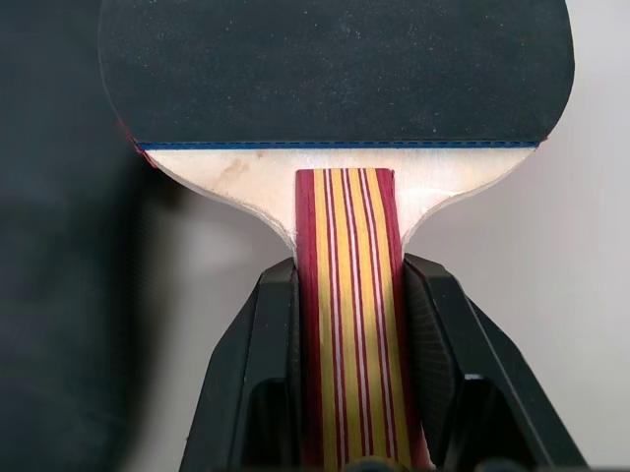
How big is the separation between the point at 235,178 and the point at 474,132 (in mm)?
68

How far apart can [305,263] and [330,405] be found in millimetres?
30

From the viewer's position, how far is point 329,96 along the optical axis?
10.9 cm

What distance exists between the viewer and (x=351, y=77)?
11.0 centimetres

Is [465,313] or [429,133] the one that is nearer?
[465,313]

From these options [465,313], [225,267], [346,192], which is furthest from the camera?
[225,267]

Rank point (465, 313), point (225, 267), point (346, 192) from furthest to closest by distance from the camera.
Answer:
point (225, 267) → point (346, 192) → point (465, 313)

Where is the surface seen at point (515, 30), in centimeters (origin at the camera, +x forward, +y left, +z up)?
(11.5, -6.2, 6.2)

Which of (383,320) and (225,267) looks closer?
(383,320)

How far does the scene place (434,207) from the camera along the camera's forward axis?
10.4 cm

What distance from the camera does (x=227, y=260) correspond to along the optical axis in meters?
0.148

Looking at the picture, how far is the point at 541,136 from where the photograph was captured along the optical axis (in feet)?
0.365

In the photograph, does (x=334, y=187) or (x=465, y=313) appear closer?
(x=465, y=313)

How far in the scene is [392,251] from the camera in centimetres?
8.8

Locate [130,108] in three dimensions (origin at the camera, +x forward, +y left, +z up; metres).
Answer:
(0.106, 0.049, 0.035)

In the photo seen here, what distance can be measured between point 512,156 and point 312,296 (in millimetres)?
73

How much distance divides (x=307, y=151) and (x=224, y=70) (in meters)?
0.033

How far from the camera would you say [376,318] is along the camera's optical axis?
3.15 inches

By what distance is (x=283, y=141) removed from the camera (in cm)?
10.6

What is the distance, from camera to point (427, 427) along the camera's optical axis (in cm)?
6.9

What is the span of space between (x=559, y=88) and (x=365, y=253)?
3.26 inches

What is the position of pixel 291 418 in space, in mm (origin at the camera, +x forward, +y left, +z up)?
(62, 3, -29)
